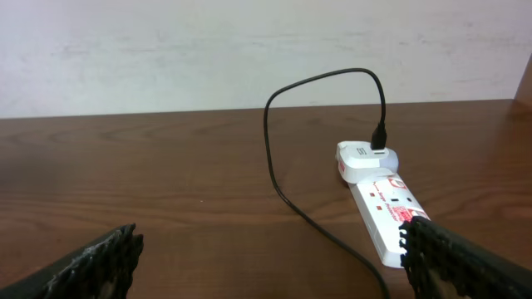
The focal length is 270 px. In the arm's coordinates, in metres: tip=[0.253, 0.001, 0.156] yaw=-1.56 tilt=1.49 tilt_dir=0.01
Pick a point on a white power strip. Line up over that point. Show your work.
White power strip: pixel (386, 203)
Where the gripper would land: below the image
Offset right in the image ~ 0.129 m
Offset up in the image ~ 0.166 m
Image right, in the arm's axes = (cos(yaw), sin(yaw)) = (cos(-1.56), sin(-1.56)) = (0.011, -1.000)
Image up, in the arm's axes = (-sin(yaw), cos(yaw)) = (1.000, 0.011)
Move = offset right * image right + offset up * image up = 0.129 * (0.011, -1.000) + 0.166 * (1.000, 0.011) = (0.167, -0.127) m
New position = tip + move = (0.253, 0.001) + (0.167, -0.127) = (0.420, -0.126) m
Distance to move = sqrt(0.167**2 + (-0.127)**2) = 0.210 m
Lined up before the move (within 0.02 m)? 0.210 >= 0.02, so no
